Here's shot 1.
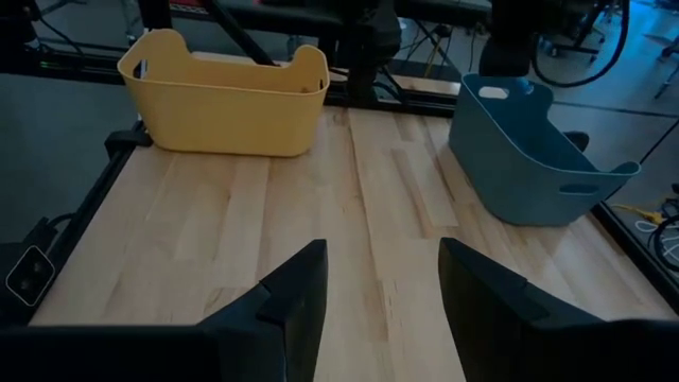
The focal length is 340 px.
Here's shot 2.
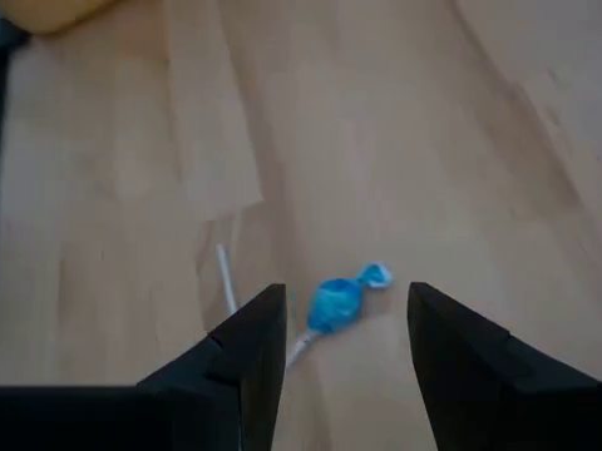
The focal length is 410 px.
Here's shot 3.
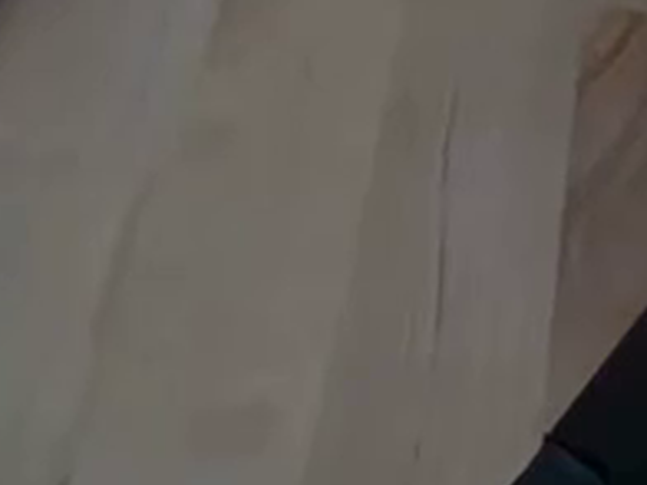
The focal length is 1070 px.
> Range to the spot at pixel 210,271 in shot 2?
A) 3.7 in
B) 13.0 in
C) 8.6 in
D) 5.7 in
C)
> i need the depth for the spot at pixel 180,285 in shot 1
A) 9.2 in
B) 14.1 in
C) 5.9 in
B)
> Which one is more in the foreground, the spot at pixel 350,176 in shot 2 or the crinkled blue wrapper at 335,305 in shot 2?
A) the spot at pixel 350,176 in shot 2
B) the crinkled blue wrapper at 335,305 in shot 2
B)
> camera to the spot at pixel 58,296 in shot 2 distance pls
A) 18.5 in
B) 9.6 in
B)
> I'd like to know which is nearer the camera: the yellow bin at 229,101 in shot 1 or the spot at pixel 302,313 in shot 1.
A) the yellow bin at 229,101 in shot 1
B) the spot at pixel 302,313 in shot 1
B)
